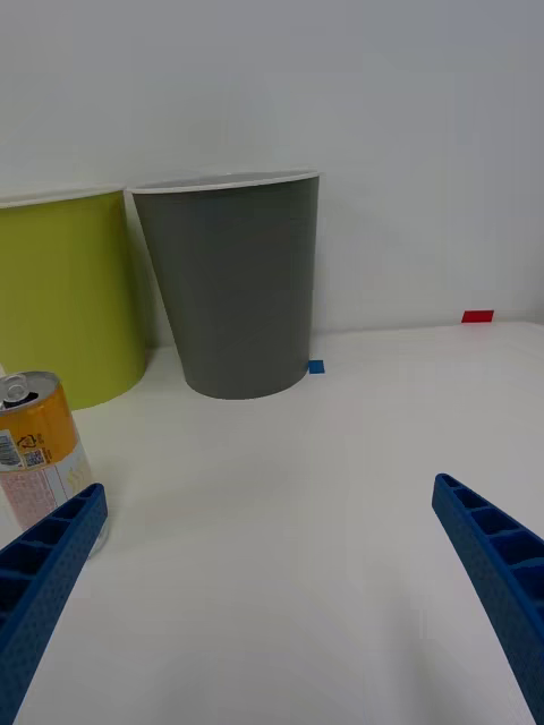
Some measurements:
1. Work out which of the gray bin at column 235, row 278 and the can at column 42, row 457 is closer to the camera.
can
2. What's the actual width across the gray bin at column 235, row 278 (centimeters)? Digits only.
16.5
